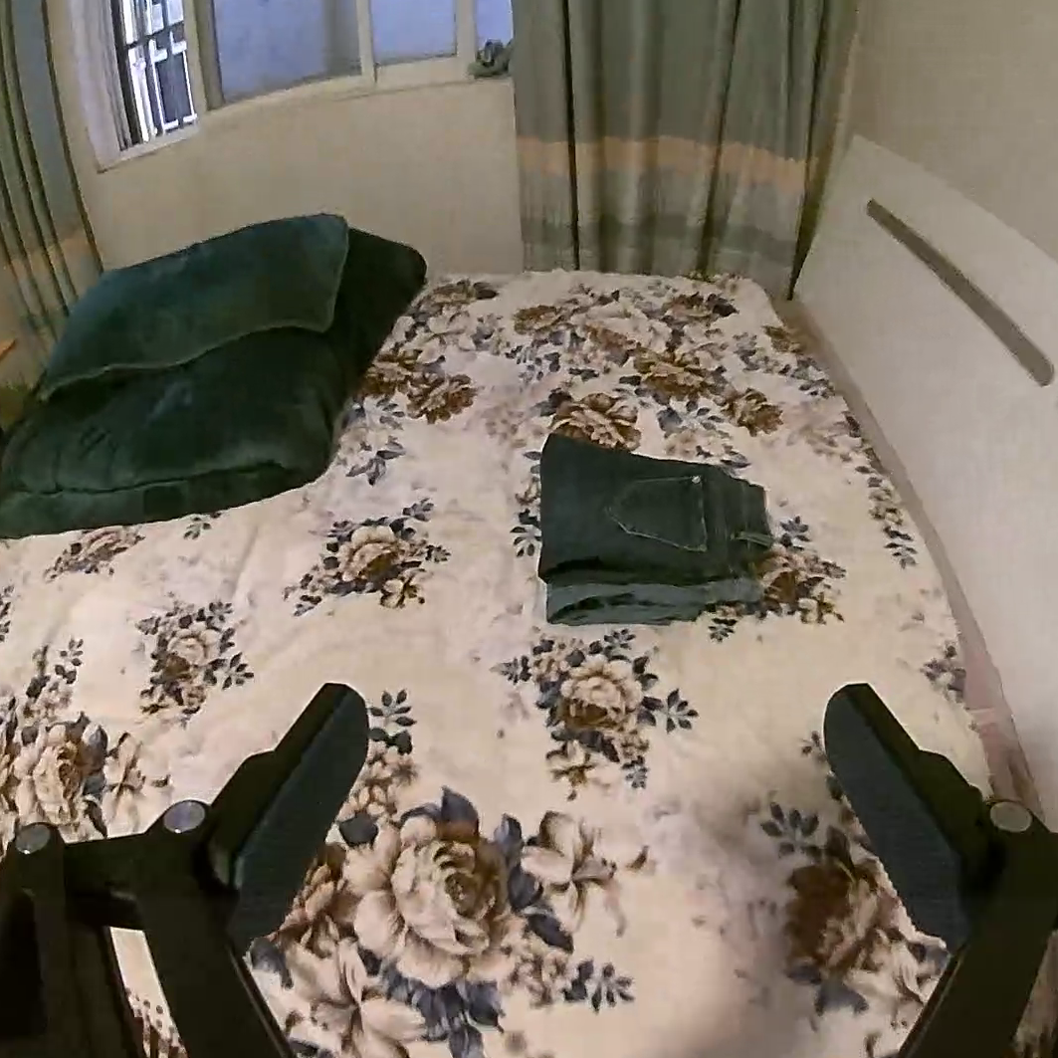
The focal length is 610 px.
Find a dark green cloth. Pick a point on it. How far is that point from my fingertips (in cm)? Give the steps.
Where the fingertips would meet: at (591, 674), depth ≈ 13.1 cm
Dark green cloth: at (646, 541), depth ≈ 72.3 cm
Ahead = object depth − fingertip depth = 72.3 − 13.1 = 59.2 cm
Right of the fingertips ≈ 6.4 cm
Down from the fingertips ≈ -0.4 cm
Total distance = √(ahead² + right² + down²) = √(59.2² + 6.4² + (-0.4)²) = 59.5 cm
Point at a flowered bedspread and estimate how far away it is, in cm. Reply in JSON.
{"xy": [596, 887], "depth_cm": 53.5}
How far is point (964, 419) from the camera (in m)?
0.849
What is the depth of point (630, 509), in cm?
74.7
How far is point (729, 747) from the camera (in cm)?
64.5
